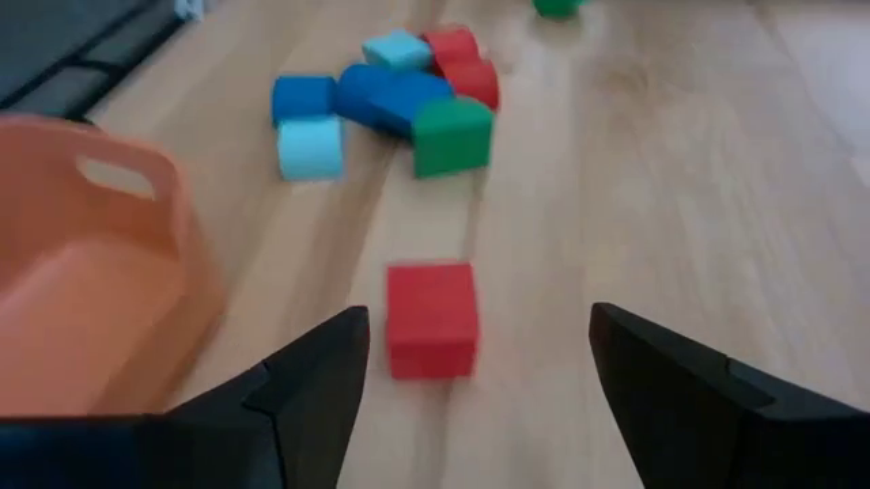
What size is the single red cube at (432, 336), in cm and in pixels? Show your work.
True size ≈ 4.0 cm
Opposite edges: (432, 264), (432, 379)
Apparent size = 379 - 264 = 115 px
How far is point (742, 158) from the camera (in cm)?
23.0
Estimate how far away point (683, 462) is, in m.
0.072
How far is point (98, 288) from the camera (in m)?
0.176
